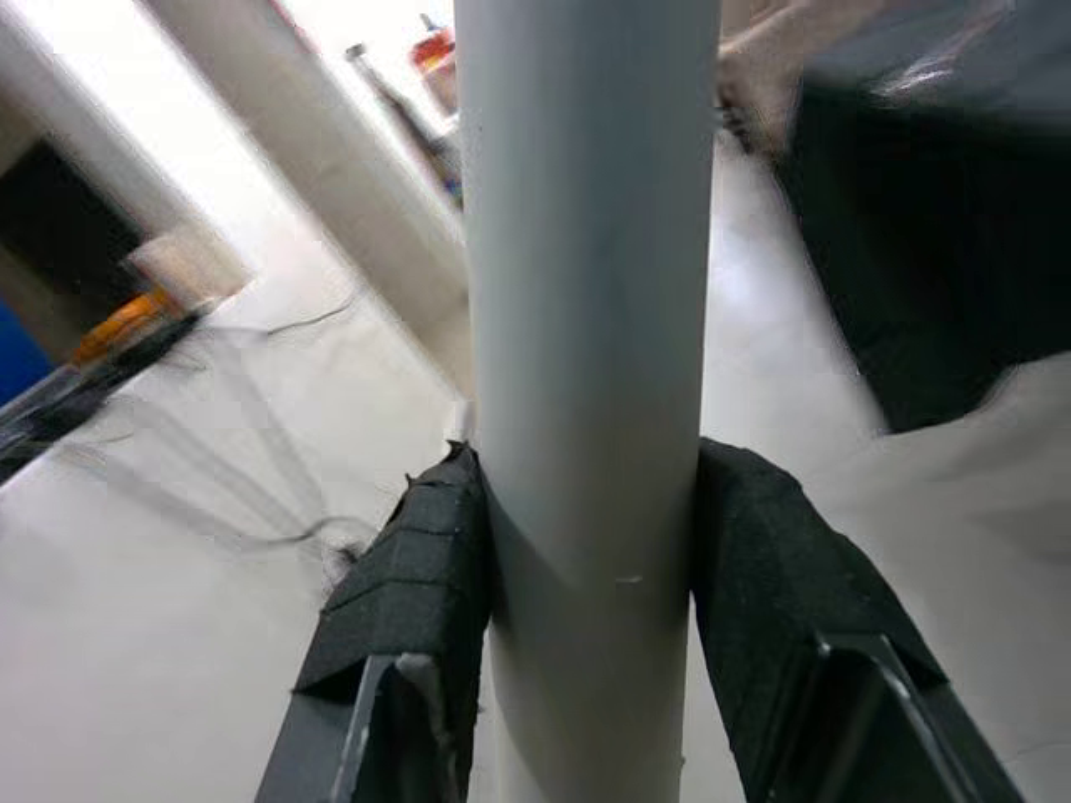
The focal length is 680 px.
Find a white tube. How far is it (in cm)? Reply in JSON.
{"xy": [586, 92], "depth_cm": 6.8}
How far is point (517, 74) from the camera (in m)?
0.069
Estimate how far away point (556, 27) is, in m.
0.066
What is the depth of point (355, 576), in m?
0.072
